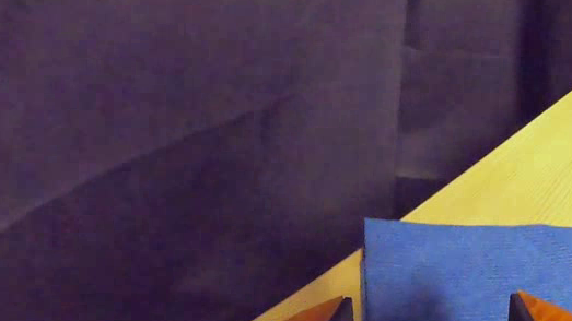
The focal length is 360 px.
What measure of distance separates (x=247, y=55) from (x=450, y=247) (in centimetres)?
37.0

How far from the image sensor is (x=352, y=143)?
0.576m

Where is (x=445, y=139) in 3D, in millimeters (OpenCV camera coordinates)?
(320, -53, 654)

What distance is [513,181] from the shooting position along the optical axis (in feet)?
0.900

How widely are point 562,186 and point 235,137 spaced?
418mm

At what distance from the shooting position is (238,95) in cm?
47.7

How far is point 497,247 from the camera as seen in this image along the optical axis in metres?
0.222

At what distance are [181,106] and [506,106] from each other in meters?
0.591

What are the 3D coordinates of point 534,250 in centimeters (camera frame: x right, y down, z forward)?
(18.7, 8.1, 21.1)

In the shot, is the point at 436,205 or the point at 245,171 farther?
the point at 245,171

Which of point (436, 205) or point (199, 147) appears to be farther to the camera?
point (199, 147)

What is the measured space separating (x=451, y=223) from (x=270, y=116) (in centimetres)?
32.6

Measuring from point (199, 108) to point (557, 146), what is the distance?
1.481 ft

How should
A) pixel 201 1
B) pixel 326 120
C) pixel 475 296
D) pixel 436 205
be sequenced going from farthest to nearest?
pixel 326 120 > pixel 201 1 > pixel 436 205 > pixel 475 296

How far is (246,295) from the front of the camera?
1.983ft

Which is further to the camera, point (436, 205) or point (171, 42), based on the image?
point (171, 42)

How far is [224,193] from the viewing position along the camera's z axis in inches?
20.49

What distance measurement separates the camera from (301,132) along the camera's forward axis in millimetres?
537

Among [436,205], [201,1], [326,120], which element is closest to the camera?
[436,205]

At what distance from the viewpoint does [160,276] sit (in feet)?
1.700

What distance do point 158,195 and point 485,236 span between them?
1.375 feet

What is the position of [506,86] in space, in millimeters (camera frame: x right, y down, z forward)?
(412, -174, 563)

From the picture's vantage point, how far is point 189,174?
0.489m
